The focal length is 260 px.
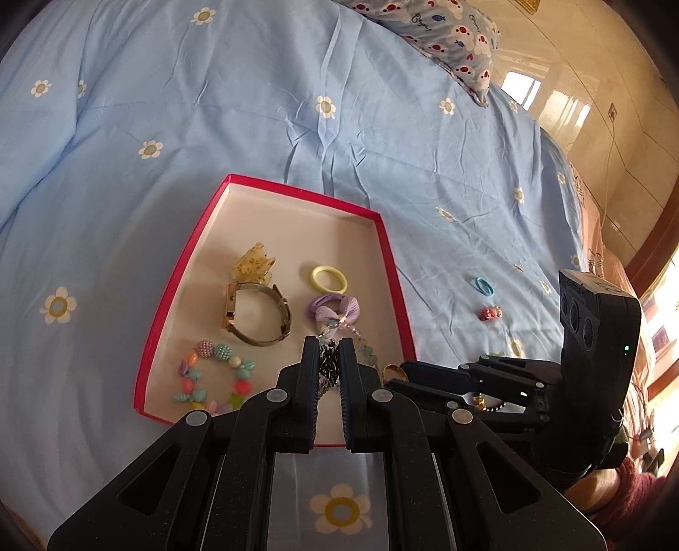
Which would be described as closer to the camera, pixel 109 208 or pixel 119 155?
pixel 109 208

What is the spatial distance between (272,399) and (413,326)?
23.1 centimetres

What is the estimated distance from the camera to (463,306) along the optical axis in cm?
33.3

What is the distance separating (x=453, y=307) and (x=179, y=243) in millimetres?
351

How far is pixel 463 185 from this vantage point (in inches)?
21.48

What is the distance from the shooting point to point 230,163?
38.7cm

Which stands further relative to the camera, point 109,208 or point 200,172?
point 200,172

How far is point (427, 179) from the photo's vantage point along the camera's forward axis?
521 millimetres

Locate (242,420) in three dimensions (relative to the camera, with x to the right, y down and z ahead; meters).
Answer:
(-0.024, 0.041, 0.065)

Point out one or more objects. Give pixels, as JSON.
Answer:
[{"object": "bright bead bracelet", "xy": [212, 377]}]

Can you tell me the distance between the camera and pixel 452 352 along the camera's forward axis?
0.266 meters

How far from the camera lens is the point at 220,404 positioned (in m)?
0.159

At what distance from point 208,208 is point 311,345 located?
202 mm

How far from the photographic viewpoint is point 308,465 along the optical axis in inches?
6.13

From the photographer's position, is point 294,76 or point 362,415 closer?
point 362,415

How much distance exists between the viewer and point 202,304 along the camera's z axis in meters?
0.206

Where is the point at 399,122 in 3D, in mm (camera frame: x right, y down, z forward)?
(155, -339, 479)

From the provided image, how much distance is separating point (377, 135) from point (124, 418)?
587 millimetres
